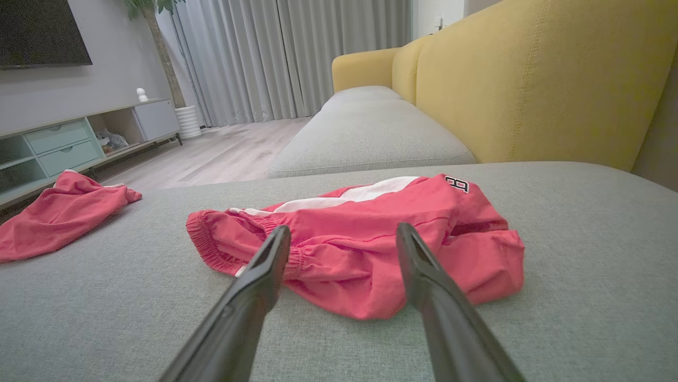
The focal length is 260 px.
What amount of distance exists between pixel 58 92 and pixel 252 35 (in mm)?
2191

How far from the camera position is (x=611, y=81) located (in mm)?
470

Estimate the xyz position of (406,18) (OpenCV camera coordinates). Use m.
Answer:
(0.810, -2.350, 3.127)

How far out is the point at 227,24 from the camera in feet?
10.731

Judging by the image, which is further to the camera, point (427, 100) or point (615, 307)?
point (427, 100)

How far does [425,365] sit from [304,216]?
154 millimetres

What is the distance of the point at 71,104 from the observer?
207.5cm

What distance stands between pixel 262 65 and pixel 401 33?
1.834 meters

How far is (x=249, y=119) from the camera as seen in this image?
150.34 inches

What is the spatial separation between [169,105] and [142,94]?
0.257 m

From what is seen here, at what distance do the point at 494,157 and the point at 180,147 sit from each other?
3141 millimetres

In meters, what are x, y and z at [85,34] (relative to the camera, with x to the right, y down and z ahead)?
(-2.252, -1.577, 2.180)

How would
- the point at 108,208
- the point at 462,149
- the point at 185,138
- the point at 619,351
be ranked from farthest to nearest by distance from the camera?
1. the point at 185,138
2. the point at 462,149
3. the point at 108,208
4. the point at 619,351

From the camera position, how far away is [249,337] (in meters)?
0.071

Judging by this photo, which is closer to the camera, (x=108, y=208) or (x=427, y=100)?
(x=108, y=208)

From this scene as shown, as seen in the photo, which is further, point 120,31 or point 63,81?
point 120,31

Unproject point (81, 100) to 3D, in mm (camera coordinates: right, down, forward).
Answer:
(-2225, -972, 2161)

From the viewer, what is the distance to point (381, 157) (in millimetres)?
658

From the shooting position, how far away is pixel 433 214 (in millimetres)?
199

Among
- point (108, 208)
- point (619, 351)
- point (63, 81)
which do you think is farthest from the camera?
point (63, 81)

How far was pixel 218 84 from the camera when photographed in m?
3.615

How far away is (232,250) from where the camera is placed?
0.251m

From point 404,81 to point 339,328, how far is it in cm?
193.0
